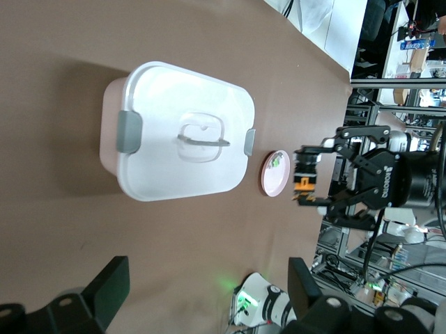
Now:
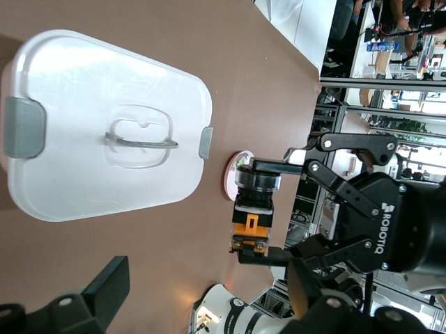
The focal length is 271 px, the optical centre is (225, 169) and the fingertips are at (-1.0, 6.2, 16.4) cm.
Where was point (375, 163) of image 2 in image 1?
[378, 143]
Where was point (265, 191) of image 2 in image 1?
[311, 164]
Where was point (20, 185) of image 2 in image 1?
[125, 173]
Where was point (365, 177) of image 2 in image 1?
[373, 152]
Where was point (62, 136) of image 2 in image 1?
[151, 137]
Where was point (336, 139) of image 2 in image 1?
[351, 131]
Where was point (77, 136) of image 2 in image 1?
[160, 137]
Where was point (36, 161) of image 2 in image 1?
[135, 155]
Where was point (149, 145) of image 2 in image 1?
[208, 144]
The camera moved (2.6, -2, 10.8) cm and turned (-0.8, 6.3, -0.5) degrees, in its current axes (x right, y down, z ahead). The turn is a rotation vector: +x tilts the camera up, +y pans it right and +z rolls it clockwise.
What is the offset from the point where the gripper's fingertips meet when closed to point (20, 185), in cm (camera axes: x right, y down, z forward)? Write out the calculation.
Same point in image 1: (125, 173)
Lens distortion: small
Corrected for the turn = (125, 173) rotated by (0.8, -6.3, 0.5) degrees = (90, 168)
Parallax in x = 90 − 20 = 70 px
Pixels from centre = 90 − 225 = -135 px
Depth = (focal length × move right − pixels from centre × move ahead) / parallax = (271 × 2.6 − (-135) × 10.8) / 70 = (704.6 − (-1458)) / 70 = 2162.6 / 70 = 30.9 cm
Right of the camera ≈ -23.6 cm
Down from the camera ≈ 1.8 cm
Offset = (right, down, depth) − fingertips = (-23.6, 1.8, 30.9) − (-1.0, 6.2, 16.4) = (-22.6, -4.4, 14.5) cm
If I closed now, would that point be between the fingertips? no
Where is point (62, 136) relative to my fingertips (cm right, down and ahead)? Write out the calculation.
Same point in image 1: (151, 137)
Lens distortion: small
Corrected for the turn = (151, 137) rotated by (0.8, -6.3, 0.5) degrees = (118, 131)
Parallax in x = 118 − 62 = 56 px
Pixels from centre = 118 − 225 = -107 px
Depth = (focal length × move right − pixels from centre × move ahead) / parallax = (271 × 2.6 − (-107) × 10.8) / 56 = (704.6 − (-1155.6)) / 56 = 1860.2 / 56 = 33.2 cm
Right of the camera ≈ -20.2 cm
Down from the camera ≈ -4.2 cm
Offset = (right, down, depth) − fingertips = (-20.2, -4.2, 33.2) − (-1.0, 6.2, 16.4) = (-19.2, -10.4, 16.8) cm
If I closed now, would that point be between the fingertips? no
